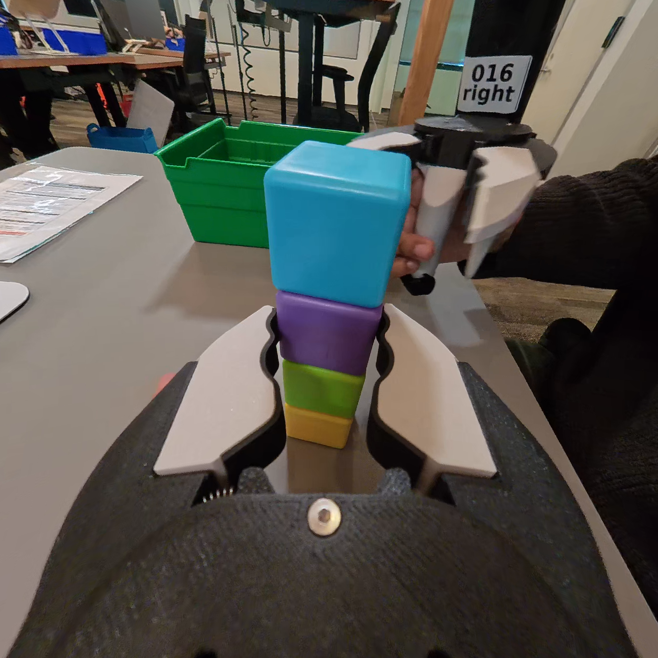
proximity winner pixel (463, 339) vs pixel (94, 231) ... pixel (463, 339)
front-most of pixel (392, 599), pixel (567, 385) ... pixel (392, 599)
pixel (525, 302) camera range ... 1546 mm
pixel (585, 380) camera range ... 264 mm
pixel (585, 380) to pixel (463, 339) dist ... 117 mm
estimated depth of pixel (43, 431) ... 183 mm
